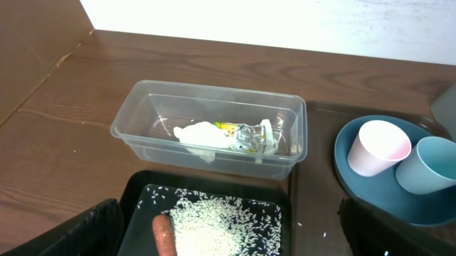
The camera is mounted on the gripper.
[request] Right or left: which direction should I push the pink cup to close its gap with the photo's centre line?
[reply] Left.
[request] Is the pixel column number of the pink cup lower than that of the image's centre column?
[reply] No.
